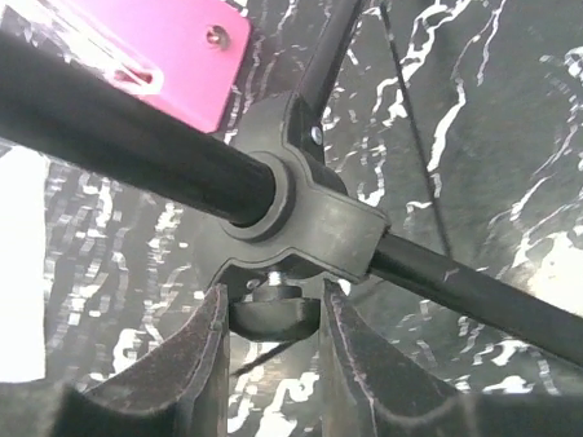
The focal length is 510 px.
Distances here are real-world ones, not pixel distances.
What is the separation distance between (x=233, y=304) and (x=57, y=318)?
0.455 m

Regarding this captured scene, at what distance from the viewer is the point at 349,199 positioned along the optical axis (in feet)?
0.443

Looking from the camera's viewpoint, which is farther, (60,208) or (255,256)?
(60,208)

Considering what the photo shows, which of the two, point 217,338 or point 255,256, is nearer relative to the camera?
point 217,338

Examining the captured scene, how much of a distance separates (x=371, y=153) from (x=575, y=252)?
5.50 inches

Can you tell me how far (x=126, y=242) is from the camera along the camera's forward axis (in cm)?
47.4

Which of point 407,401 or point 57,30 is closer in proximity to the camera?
point 407,401

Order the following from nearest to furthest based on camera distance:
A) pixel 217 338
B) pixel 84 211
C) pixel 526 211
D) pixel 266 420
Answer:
1. pixel 217 338
2. pixel 526 211
3. pixel 266 420
4. pixel 84 211

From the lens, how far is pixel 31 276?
21.83 inches

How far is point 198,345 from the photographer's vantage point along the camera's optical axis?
94 mm

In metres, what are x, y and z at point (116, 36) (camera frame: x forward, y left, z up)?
(0.362, 0.125, 0.130)

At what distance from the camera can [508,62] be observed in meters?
0.307

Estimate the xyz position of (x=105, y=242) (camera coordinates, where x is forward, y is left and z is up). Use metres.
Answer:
(0.493, 0.182, -0.024)

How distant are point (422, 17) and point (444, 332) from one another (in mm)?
211

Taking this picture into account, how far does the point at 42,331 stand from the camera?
519 millimetres

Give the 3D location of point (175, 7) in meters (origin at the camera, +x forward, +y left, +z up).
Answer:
(0.389, 0.089, 0.162)

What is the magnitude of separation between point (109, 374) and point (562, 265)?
37.3cm

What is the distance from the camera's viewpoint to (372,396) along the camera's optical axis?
0.069 m

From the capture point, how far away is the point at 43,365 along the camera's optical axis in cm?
50.4

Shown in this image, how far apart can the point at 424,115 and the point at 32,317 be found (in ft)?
1.480

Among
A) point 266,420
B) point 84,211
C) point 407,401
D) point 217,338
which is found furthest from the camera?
point 84,211

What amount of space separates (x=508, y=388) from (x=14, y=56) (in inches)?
10.60

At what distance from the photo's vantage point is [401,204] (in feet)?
1.066
